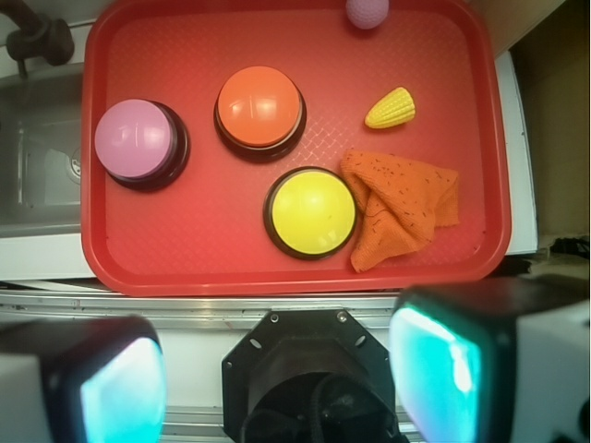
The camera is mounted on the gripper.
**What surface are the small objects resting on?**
They are resting on a red tray with rounded corners.

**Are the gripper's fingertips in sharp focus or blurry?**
Blurry

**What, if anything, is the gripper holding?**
The gripper is not holding anything.

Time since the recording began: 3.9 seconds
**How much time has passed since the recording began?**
3.9 seconds

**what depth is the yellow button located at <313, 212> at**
0.259 meters

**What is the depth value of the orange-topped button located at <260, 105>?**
0.259 meters

